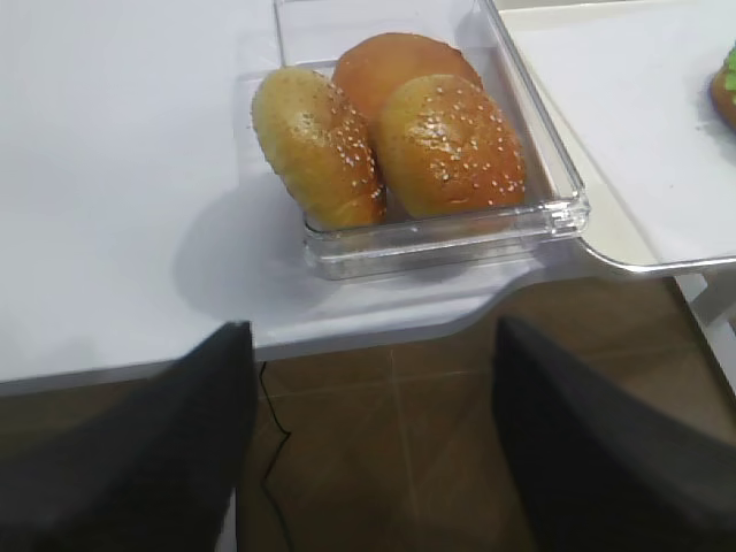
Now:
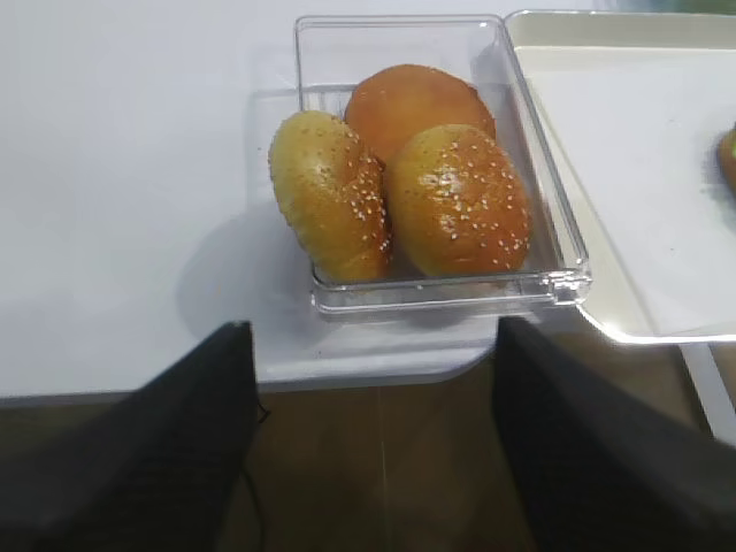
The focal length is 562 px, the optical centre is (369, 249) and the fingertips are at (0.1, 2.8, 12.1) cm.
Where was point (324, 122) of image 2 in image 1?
[304, 74]
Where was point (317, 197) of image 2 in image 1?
[302, 141]
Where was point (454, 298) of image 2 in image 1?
[453, 241]
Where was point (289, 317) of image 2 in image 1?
[287, 282]
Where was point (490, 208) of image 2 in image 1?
[480, 149]
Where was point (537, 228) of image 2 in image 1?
[532, 173]
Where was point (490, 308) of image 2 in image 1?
[490, 255]
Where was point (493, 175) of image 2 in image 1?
[482, 118]
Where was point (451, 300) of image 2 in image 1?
[448, 241]
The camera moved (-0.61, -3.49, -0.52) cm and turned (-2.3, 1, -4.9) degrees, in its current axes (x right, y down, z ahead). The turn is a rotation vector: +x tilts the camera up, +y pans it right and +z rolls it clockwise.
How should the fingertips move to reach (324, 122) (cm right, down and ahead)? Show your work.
Same point in image 1: (304, 74)
Lens distortion: small
With the camera's turn undone = (304, 74) rotated by (2.3, -1, 4.9) degrees = (310, 43)
Disparity in y = 43 − 122 = -79 px
Pixels from centre = 43 − 249 = -206 px
Depth = (focal length × move down − pixels from centre × move ahead) / disparity = (562 × (-3.49) − (-206) × (-0.52)) / (-79) = (-1961.38 − 107.12) / (-79) = -2068.5 / (-79) = 26.2 cm
Right of the camera = (x − centre x) × depth / focal length = (324 − 369) × 26.2 / 562 = -2.1 cm
Down from the camera = (y − centre y) × depth / focal length = (122 − 249) × 26.2 / 562 = -5.9 cm
From the fingertips = (right, down, depth) − fingertips = (-2.1, -5.9, 26.2) − (0.1, 2.8, 12.1) = (-2.2, -8.7, 14.1) cm
Between the fingers? no
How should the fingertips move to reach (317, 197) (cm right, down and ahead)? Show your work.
Same point in image 1: (302, 141)
Lens distortion: small
With the camera's turn undone = (302, 141) rotated by (2.3, -1, 4.9) degrees = (302, 111)
Disparity in y = 111 − 197 = -86 px
Pixels from centre = 111 − 249 = -138 px
Depth = (focal length × move down − pixels from centre × move ahead) / disparity = (562 × (-3.49) − (-138) × (-0.52)) / (-86) = (-1961.38 − 71.76) / (-86) = -2033.14 / (-86) = 23.6 cm
Right of the camera = (x − centre x) × depth / focal length = (317 − 369) × 23.6 / 562 = -2.2 cm
Down from the camera = (y − centre y) × depth / focal length = (197 − 249) × 23.6 / 562 = -2.2 cm
From the fingertips = (right, down, depth) − fingertips = (-2.2, -2.2, 23.6) − (0.1, 2.8, 12.1) = (-2.3, -5.0, 11.5) cm
Between the fingers? no
